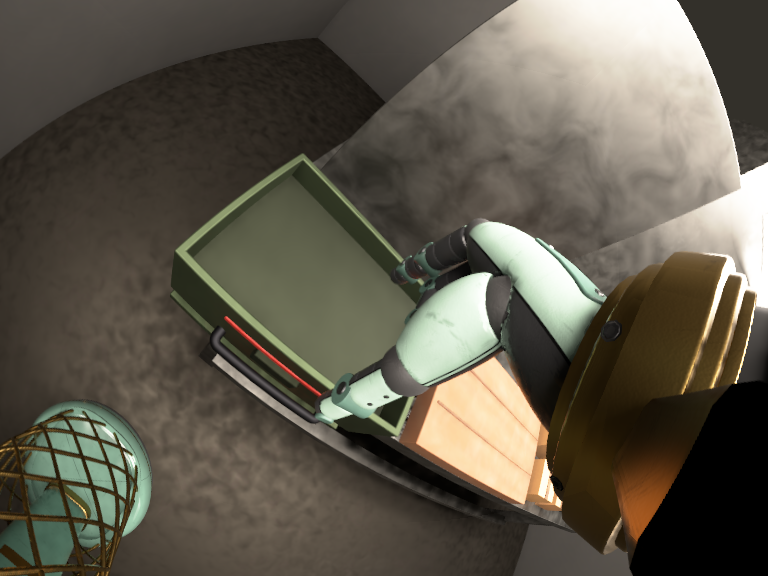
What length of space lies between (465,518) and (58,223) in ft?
7.890

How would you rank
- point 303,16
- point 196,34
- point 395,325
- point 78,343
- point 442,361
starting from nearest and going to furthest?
point 442,361, point 395,325, point 78,343, point 196,34, point 303,16

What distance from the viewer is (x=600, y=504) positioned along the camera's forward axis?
0.089 ft

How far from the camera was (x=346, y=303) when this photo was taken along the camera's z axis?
0.319 meters

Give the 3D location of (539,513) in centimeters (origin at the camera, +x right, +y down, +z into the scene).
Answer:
(48.6, 70.5, 65.8)

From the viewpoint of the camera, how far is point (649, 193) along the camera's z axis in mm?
220

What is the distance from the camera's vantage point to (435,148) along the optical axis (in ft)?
0.990

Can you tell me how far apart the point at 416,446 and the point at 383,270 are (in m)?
0.272

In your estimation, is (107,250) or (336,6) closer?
(107,250)

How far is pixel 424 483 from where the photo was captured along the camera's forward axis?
0.938 m

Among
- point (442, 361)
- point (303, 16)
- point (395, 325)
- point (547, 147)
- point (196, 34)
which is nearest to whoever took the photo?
point (442, 361)

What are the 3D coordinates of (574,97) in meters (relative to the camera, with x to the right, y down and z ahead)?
(0.179, -0.179, 0.201)

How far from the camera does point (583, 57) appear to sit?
0.169 m

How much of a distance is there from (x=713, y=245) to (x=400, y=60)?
2361mm

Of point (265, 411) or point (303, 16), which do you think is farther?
point (303, 16)

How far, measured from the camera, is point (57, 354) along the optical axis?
19.76 inches

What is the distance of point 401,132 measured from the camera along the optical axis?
0.994ft

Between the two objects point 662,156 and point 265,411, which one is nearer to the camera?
point 662,156

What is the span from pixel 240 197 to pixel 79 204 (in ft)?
3.476

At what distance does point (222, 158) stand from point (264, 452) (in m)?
1.197

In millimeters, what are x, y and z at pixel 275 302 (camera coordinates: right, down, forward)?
(-101, 14, 267)

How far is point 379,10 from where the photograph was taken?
158.6cm

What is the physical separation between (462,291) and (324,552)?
4.347ft
